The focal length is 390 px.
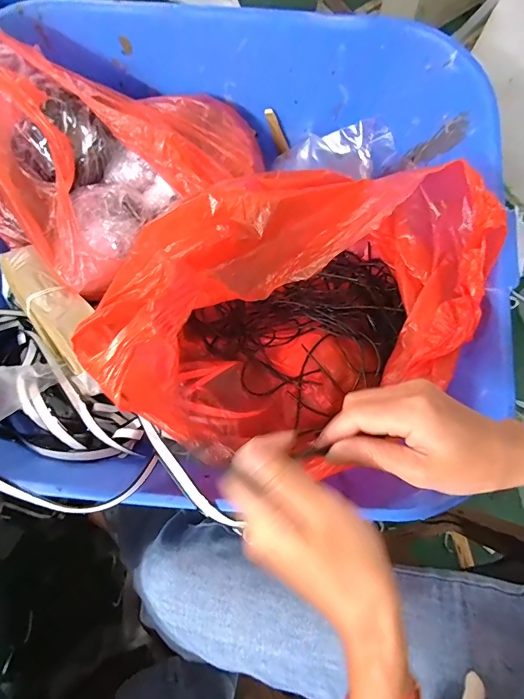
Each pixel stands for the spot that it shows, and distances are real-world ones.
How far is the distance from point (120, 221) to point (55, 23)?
0.247m

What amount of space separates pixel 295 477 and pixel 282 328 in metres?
0.283

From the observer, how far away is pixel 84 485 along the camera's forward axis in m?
0.336

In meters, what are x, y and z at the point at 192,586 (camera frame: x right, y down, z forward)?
(-0.059, 0.200, 0.328)

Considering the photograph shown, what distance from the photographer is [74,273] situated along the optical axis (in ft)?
1.295

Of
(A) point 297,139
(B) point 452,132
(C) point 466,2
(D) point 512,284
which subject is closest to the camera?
(D) point 512,284

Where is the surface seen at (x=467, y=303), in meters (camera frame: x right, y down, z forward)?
(0.193, -0.043, 0.365)

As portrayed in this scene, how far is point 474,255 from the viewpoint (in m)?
0.352

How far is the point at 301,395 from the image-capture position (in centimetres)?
44.4

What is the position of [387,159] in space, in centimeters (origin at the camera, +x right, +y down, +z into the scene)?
(16.8, -25.4, 52.0)

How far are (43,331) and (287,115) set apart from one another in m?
0.401

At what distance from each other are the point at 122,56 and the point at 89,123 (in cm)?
12.2

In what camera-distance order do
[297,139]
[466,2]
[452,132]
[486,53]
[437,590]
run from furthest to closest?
[466,2]
[486,53]
[297,139]
[452,132]
[437,590]

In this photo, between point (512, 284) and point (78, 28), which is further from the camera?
point (78, 28)

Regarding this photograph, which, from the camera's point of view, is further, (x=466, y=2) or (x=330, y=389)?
(x=466, y=2)

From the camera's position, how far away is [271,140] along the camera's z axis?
0.536 m

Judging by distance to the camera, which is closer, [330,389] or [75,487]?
[75,487]

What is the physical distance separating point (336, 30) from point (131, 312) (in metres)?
0.392

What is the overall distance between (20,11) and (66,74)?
0.349 feet

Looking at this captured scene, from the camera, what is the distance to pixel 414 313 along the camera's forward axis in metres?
0.406

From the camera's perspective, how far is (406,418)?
229 millimetres

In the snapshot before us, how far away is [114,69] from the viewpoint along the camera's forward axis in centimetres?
47.7

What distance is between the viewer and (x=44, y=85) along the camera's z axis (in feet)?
1.321
